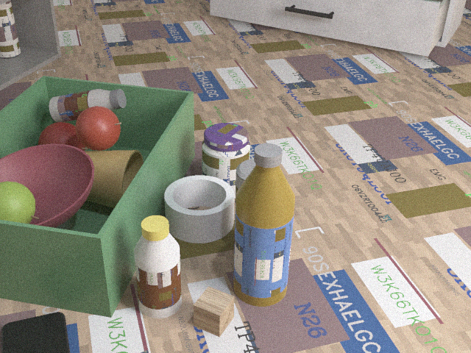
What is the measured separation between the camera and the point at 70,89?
0.965 m

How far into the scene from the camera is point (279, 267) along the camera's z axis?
0.672 metres

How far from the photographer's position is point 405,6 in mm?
1340

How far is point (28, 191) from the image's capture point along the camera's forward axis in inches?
28.56

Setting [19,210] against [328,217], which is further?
[328,217]

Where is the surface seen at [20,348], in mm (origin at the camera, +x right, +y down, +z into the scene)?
(-235, 187, 629)

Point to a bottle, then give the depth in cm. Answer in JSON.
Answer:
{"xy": [83, 101], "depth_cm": 89.5}

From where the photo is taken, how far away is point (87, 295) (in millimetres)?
667

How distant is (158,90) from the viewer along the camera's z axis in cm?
93.2

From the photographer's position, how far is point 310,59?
1373 mm

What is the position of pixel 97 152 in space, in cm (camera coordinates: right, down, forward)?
(-19.8, -3.4, 82.8)

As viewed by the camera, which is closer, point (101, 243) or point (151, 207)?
point (101, 243)

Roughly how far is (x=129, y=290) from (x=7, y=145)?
328mm

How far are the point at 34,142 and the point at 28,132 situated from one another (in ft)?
0.096

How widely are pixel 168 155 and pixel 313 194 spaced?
0.782 feet

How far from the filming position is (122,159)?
0.803m

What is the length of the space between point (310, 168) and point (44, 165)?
1.391 ft

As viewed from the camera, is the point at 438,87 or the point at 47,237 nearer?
the point at 47,237
